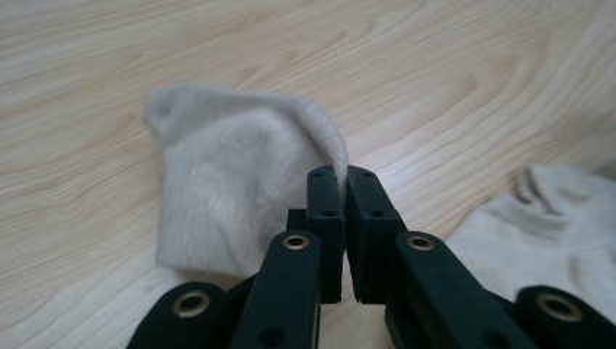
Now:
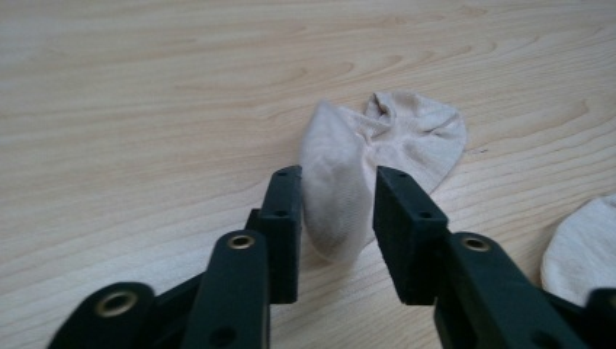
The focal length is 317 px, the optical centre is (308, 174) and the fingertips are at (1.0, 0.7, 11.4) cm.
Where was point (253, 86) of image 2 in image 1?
[62, 156]
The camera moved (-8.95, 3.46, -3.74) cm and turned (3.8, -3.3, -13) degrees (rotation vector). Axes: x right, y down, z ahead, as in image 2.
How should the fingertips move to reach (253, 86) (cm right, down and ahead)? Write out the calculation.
In image 1: (62, 156)
Lens distortion: small
Corrected for the turn = (62, 156) rotated by (-3.8, 3.3, 13) degrees = (99, 127)
Shift in x = 99 - 253 = -154 px
Pixels from centre = 99 - 308 = -209 px
Depth = (focal length * move right - pixels from centre * move ahead) / shift = (317 * (-8.95) - (-209) * (-3.74)) / (-154) = (-2837.15 - 781.66) / (-154) = -3618.81 / (-154) = 23.5 cm
Right of the camera = (x - centre x) * depth / focal length = (253 - 308) * 23.5 / 317 = -4.1 cm
Down from the camera = (y - centre y) * depth / focal length = (86 - 174) * 23.5 / 317 = -6.5 cm
From the fingertips = (right, down, depth) - fingertips = (-4.1, -6.5, 23.5) - (1.0, 0.7, 11.4) = (-5.1, -7.2, 12.1) cm
Between the fingers? no
